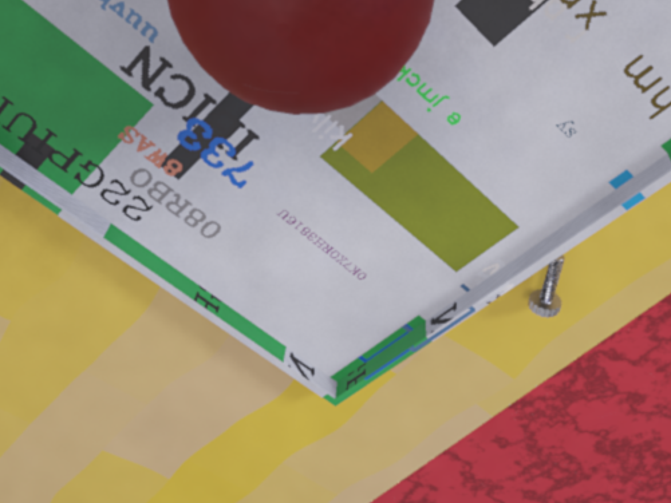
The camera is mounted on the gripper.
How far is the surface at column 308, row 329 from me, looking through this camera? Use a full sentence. The distance between the lens and the surface at column 308, row 329 is 31.8 centimeters.
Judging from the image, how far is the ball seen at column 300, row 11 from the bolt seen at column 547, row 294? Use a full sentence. The estimated distance from the bolt seen at column 547, row 294 to the ball seen at column 300, row 11 is 16.1 centimeters.
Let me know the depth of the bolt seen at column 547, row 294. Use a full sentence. From the lens, the bolt seen at column 547, row 294 is about 29.0 centimeters away.
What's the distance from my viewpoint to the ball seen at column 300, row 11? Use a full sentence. Along the camera's viewing axis, the ball seen at column 300, row 11 is 17.1 centimeters out.
